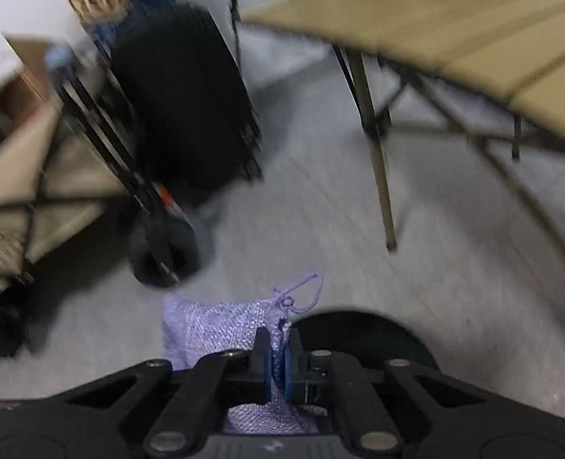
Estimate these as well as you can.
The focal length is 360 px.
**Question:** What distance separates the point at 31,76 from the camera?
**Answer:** About 613 mm.

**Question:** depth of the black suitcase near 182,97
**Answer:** About 792 mm.

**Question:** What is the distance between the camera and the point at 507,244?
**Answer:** About 610 mm.

